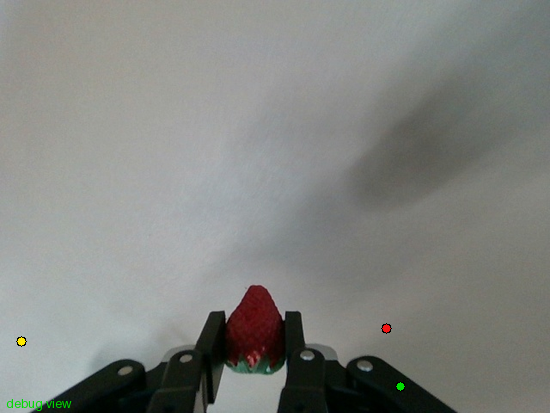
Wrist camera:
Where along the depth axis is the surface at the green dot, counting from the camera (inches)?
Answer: The surface at the green dot sits about 3.9 in away.
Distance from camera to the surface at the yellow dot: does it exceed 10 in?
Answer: Yes
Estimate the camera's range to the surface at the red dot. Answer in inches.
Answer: Estimated at 10.6 in.
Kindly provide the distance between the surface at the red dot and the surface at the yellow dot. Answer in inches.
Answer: It's about 21.1 in.
